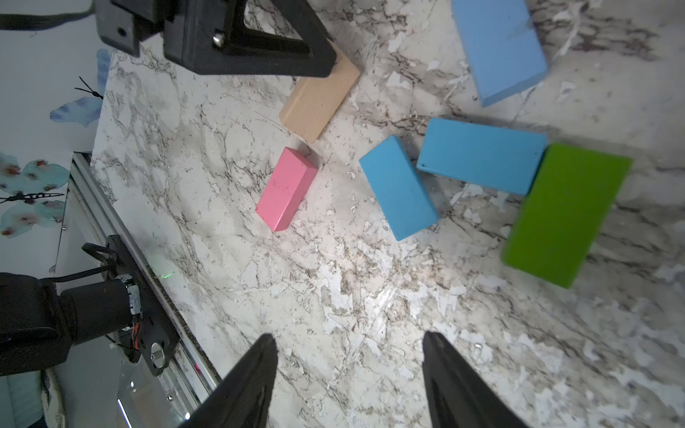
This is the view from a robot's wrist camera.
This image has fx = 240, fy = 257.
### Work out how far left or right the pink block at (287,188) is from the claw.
Around 1.8 inches left.

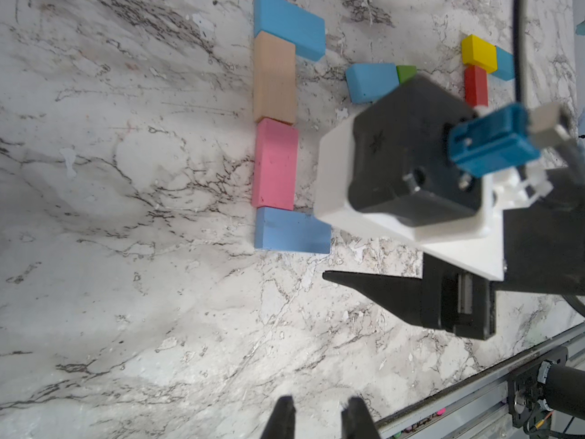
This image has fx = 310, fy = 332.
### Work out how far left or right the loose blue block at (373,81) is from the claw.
Around 2.0 inches right.

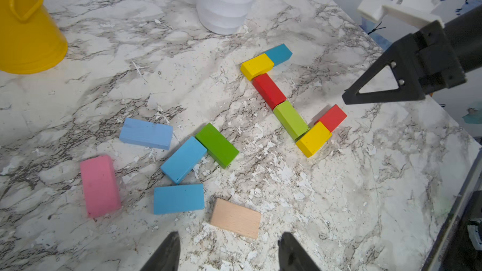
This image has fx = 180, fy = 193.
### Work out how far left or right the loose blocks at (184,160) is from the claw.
Around 2.2 inches left.

